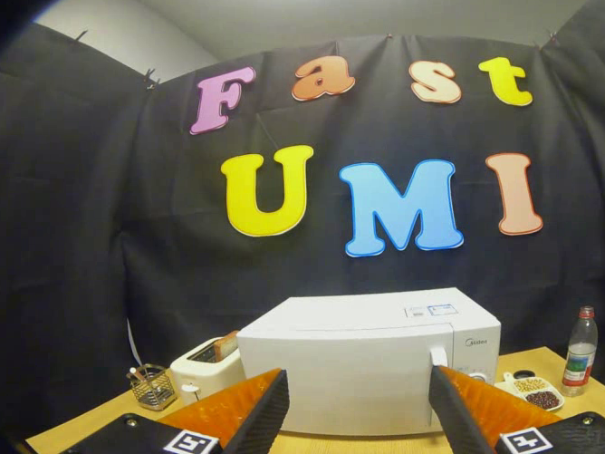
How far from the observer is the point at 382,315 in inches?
17.12

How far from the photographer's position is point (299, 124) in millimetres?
951

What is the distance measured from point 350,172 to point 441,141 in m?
0.309

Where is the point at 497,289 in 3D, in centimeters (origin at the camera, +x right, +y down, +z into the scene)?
(54.3, 19.5, 68.5)

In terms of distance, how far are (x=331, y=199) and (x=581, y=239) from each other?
2.610ft

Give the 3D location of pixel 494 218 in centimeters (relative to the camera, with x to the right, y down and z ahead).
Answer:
(54.8, -4.0, 73.1)

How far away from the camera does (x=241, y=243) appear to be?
92.4 centimetres

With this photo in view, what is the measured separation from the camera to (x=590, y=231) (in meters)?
0.575

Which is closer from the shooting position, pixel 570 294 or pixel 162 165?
pixel 570 294

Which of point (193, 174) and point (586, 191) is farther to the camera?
point (193, 174)

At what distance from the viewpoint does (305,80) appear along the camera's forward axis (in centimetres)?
98.5

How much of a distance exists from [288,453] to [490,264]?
745mm

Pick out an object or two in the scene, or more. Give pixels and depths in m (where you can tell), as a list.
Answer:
- snack dish (533,391): 0.348 m
- bottle (580,353): 0.297 m
- wire basket (152,386)
- toaster (207,366): 0.453 m
- microwave (362,362): 0.360 m

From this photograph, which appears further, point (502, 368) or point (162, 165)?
point (162, 165)

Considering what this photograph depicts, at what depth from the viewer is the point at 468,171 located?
77.5cm

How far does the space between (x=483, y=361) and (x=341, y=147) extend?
0.776 metres

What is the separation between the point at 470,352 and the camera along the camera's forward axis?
1.026ft

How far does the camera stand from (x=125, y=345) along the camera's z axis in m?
0.872
